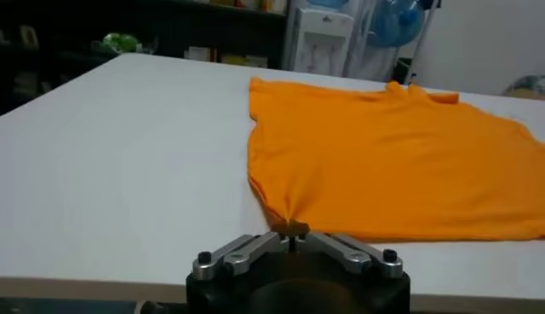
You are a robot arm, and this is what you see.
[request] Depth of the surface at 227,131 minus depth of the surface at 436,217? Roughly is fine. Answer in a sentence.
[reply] The depth of the surface at 227,131 exceeds that of the surface at 436,217 by 109mm.
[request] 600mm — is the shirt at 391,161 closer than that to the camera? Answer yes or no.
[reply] Yes
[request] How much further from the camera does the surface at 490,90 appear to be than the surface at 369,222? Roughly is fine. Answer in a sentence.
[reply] Seen from the camera, the surface at 490,90 lies further off than the surface at 369,222 by about 1790mm.
